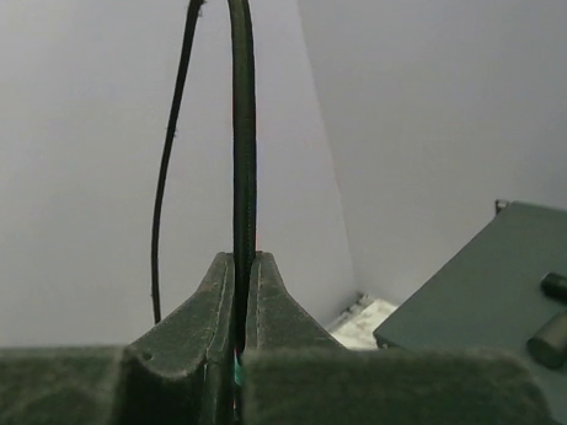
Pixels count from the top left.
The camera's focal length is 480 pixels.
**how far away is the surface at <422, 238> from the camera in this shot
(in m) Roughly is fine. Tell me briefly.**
0.85 m from the camera.

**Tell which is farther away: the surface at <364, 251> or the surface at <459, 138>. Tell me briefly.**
The surface at <364, 251> is the farther one.

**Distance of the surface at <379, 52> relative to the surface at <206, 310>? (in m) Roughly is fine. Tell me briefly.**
That's roughly 0.71 m.

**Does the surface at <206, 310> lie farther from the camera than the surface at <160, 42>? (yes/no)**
no

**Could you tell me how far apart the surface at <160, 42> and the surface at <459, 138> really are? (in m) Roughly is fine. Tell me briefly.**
Close to 0.45 m.

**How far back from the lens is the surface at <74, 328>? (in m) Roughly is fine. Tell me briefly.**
Depth: 0.69 m.

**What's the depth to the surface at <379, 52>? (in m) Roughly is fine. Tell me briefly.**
Around 0.73 m.

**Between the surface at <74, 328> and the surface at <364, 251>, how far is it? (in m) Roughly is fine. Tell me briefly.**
Just about 0.57 m.

